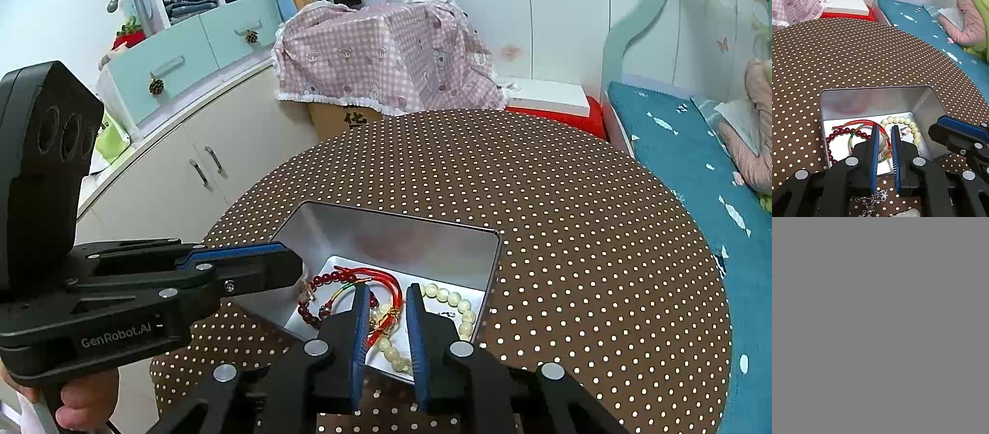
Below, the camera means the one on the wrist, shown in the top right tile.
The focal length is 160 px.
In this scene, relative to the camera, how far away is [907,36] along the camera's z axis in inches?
16.18

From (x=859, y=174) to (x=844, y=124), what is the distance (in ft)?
0.445

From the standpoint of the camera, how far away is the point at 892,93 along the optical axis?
19.5 centimetres

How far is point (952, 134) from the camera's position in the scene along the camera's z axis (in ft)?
0.429

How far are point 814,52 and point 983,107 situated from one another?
1.280 ft

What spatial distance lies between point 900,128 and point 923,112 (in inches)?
1.57

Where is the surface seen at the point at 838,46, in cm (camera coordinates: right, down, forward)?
(-8.7, -12.3, 30.4)

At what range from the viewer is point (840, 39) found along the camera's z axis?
31.9cm

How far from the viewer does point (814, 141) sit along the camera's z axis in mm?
189

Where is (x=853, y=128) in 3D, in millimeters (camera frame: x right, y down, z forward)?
(-36, 26, 208)

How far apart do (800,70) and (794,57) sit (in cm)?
3.7

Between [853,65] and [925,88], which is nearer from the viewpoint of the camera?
[925,88]

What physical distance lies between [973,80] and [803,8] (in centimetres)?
130.1

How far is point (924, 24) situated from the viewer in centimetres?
121.6

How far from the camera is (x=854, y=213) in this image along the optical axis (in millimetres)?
154

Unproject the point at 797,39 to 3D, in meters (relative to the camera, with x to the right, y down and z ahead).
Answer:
(-0.175, -0.138, 0.282)

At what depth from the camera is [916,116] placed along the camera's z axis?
0.794 feet

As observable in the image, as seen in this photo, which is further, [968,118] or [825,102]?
[968,118]

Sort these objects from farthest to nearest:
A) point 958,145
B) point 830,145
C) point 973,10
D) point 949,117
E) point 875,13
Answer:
1. point 875,13
2. point 973,10
3. point 830,145
4. point 949,117
5. point 958,145

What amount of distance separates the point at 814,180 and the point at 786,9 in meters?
1.172

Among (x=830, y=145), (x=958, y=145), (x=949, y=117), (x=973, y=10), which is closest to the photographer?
(x=958, y=145)

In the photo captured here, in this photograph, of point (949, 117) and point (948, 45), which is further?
point (948, 45)

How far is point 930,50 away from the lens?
40.0 centimetres
